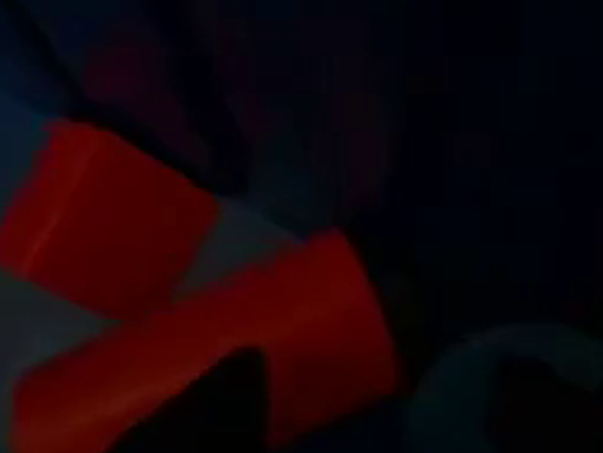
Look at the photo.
The distance from the camera to pixel x=282, y=360 comes out to 12 centimeters.
Pixel x=282, y=393 sits 12 centimeters from the camera.
Looking through the camera, pixel x=327, y=339 is about 12 centimeters away.
The Euclidean distance from pixel x=282, y=360 to pixel x=104, y=156 measures 5 centimeters.
In camera coordinates, pixel x=104, y=156 has a depth of 14 centimeters.
From where the picture was taken, pixel x=573, y=362 is about 12 centimeters away.
